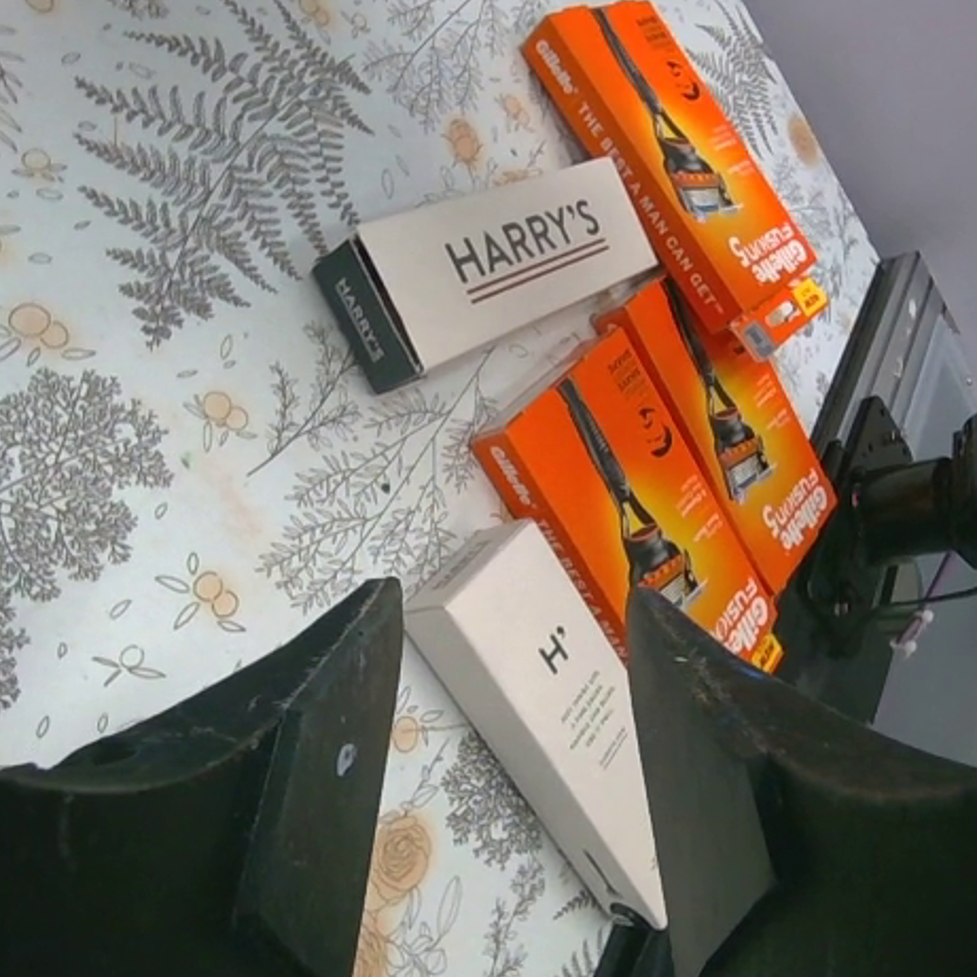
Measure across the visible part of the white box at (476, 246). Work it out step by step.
Actual span ≈ 5.5 cm
Endpoints: (455, 199), (514, 331)
Span in pixels = √((514 - 455)² + (331 - 199)²) = 145 px
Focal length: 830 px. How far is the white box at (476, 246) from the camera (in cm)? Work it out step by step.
Distance = focal length × actual span / span in pixels = 830 × 5.5 / 145 = 31.5 cm
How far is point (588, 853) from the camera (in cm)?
33.0
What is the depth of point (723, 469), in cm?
43.5
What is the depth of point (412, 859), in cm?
30.1
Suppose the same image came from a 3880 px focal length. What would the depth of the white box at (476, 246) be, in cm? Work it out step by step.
Distance = focal length × actual span / span in pixels = 3880 × 5.5 / 145 = 147.2 cm
